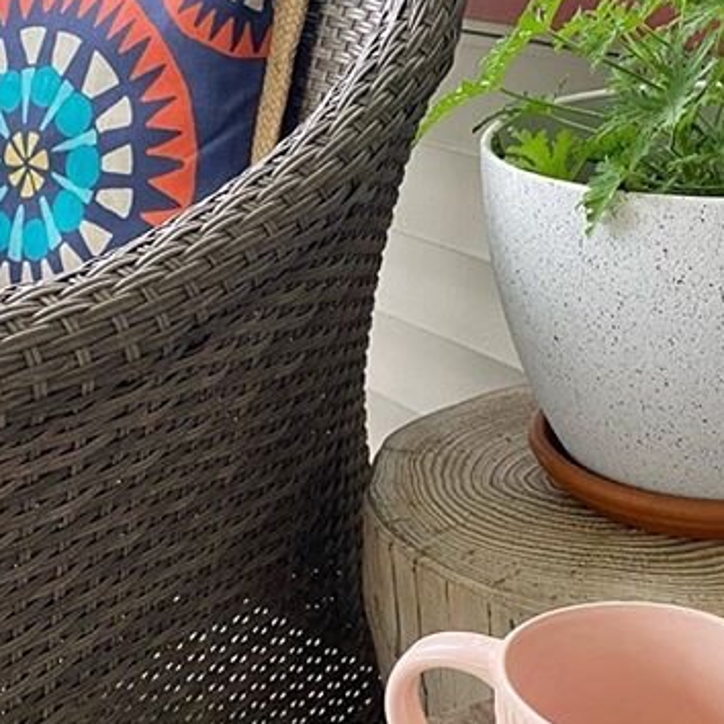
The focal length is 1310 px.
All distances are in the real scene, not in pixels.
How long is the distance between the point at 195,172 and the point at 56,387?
38cm

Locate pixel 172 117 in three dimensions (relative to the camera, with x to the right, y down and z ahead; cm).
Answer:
(-15, -20, 107)

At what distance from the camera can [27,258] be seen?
1125 mm

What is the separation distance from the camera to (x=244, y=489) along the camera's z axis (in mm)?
971

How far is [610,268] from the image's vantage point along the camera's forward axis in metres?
0.79

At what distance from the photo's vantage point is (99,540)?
830 mm

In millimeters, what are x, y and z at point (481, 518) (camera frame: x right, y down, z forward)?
(81, 106, 892)

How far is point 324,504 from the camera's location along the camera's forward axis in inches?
42.6

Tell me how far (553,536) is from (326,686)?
35 centimetres

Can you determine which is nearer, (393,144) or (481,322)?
(393,144)

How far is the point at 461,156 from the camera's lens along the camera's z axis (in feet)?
4.67

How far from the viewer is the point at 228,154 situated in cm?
106

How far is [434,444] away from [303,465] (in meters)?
0.11

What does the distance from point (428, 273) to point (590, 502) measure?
2.19ft

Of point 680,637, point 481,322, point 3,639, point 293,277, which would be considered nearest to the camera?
point 680,637

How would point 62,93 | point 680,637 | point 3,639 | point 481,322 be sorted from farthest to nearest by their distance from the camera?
1. point 481,322
2. point 62,93
3. point 3,639
4. point 680,637

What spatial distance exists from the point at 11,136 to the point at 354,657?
551 mm

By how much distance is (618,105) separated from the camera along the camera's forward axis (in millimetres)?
824

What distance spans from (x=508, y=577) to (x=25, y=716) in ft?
1.03

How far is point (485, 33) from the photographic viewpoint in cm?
136

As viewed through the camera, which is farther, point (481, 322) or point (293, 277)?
point (481, 322)

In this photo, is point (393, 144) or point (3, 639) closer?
point (3, 639)

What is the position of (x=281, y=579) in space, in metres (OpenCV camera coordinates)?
(-0.06, 0.17, 1.05)
